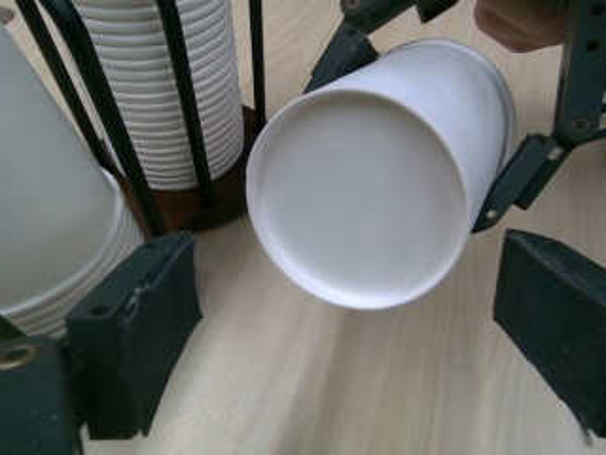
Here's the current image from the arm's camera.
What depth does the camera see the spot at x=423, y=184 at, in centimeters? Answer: 9.1 cm
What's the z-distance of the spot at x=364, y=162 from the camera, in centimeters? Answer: 9.4 cm
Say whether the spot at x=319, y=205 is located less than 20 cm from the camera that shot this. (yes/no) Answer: Yes
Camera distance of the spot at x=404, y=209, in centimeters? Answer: 9.5 cm
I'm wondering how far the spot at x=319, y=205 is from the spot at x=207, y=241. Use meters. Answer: 0.126 m
